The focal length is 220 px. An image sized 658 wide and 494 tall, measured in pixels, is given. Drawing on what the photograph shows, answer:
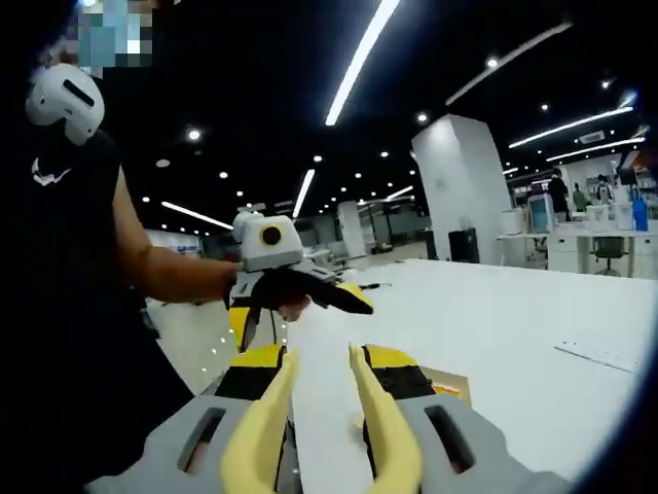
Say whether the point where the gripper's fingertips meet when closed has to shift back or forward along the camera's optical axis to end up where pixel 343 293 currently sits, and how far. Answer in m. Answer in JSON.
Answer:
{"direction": "forward", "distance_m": 0.114}

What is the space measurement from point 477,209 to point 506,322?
95.51 inches

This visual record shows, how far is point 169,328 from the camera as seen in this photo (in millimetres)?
3497

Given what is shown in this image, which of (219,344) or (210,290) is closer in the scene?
(210,290)

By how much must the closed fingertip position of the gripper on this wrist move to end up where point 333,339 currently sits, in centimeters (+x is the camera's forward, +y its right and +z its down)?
(55.9, 1.7, 23.8)

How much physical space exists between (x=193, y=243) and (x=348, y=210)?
4.975 m

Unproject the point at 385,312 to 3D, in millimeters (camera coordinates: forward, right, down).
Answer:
(827, 240, 245)

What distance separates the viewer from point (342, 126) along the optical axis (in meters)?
2.957

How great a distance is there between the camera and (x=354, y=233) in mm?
5983

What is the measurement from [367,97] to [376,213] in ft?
12.279

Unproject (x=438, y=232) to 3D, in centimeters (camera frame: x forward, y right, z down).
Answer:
(308.7, 178.2, -30.2)

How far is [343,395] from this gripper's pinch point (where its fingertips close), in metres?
0.367

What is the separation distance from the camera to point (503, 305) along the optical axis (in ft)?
1.807

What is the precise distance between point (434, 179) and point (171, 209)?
5863 mm

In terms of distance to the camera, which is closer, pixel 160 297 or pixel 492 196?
pixel 160 297

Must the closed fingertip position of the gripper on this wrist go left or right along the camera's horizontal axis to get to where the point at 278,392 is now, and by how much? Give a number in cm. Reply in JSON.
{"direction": "left", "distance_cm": 2.8}

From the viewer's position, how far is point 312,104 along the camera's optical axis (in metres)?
2.363

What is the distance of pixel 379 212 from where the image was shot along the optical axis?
5.754 metres

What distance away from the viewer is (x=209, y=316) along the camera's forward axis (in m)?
4.230

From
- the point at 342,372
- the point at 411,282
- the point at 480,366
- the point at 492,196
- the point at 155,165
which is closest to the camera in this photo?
the point at 480,366

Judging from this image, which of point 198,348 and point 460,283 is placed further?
point 198,348

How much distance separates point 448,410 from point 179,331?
183.53 inches

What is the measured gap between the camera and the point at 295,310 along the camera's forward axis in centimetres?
28.8

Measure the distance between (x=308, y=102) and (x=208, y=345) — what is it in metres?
3.762

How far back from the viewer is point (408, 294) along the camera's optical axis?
3.162 ft

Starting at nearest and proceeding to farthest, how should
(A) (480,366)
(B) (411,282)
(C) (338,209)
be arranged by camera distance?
(A) (480,366)
(B) (411,282)
(C) (338,209)

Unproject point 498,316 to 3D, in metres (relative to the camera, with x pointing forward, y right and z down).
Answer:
(0.498, 0.541, 0.204)
